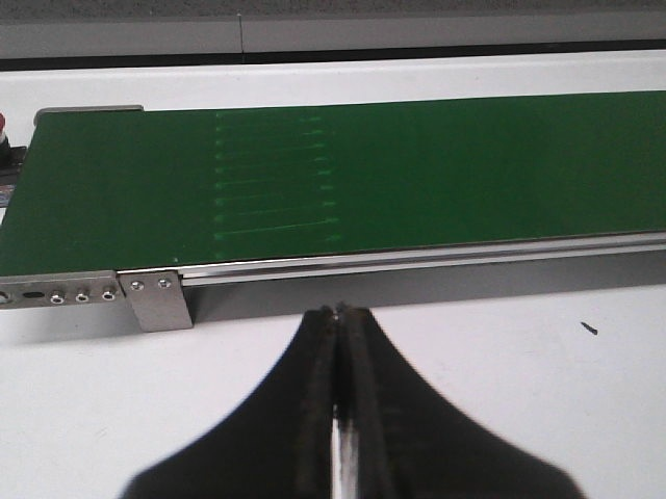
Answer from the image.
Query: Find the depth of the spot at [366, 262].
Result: roughly 326 millimeters
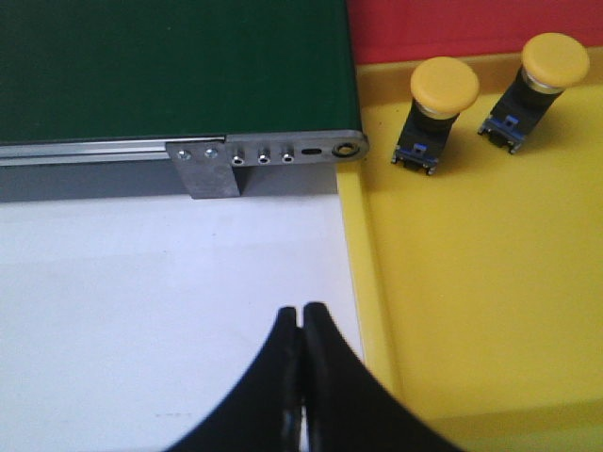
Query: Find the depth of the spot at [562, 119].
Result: roughly 341 millimeters
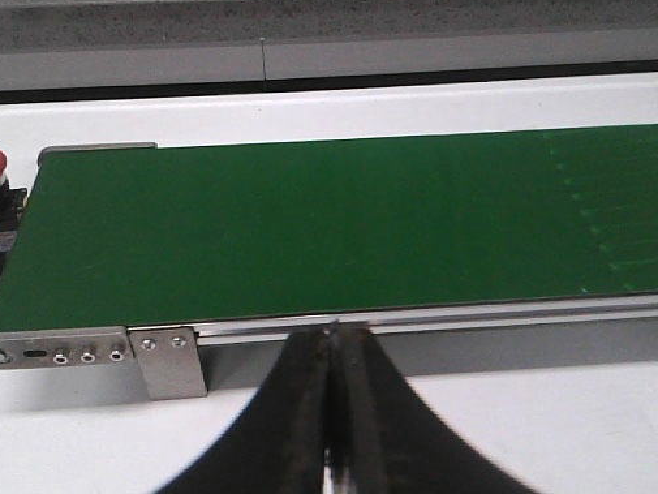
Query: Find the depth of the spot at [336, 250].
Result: roughly 376 millimeters
